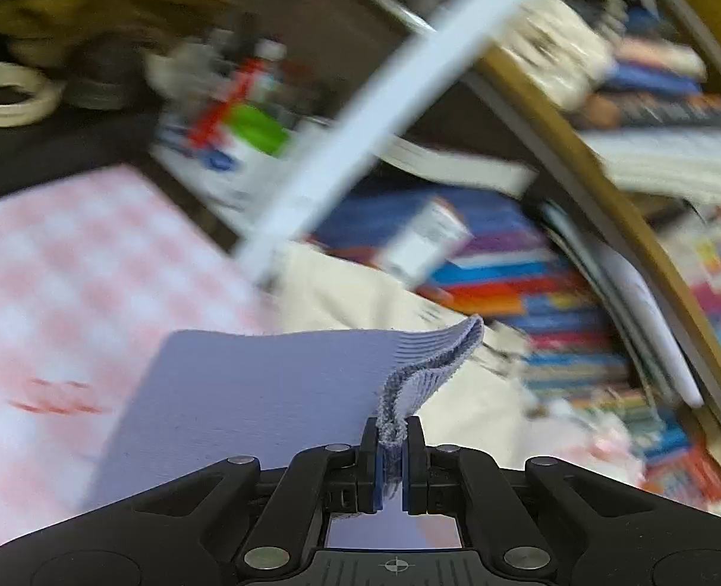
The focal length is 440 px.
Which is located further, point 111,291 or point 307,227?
point 307,227

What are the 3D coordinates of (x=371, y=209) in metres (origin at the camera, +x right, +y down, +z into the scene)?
(0.012, -0.093, 0.491)

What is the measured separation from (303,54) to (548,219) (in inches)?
16.57

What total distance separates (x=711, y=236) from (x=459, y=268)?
1.064ft

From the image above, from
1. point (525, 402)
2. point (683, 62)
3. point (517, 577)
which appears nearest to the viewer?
point (517, 577)

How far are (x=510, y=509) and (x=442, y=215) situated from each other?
0.365 meters

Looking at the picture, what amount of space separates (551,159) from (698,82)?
0.688 ft

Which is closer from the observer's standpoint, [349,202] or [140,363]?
[140,363]

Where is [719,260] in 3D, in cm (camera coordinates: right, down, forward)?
(44.3, -4.9, 41.9)

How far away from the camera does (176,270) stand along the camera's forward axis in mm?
376

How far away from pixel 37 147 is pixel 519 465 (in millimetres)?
562

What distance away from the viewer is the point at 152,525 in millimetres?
63

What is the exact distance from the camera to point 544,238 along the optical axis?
467 millimetres

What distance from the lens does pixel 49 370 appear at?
0.224 meters

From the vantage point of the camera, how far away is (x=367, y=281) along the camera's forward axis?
418mm

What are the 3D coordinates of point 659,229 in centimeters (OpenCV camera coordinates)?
(33.0, -7.7, 41.1)

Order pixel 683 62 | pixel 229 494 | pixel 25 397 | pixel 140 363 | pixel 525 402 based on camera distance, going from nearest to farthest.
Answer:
pixel 229 494, pixel 25 397, pixel 140 363, pixel 683 62, pixel 525 402

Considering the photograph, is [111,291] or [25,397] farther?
[111,291]

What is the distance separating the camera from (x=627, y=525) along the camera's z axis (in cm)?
5.7

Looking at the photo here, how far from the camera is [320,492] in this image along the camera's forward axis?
0.269ft

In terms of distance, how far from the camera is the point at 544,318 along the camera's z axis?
0.498m

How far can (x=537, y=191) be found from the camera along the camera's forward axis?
1.501 ft

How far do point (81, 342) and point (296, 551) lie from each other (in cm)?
26.6
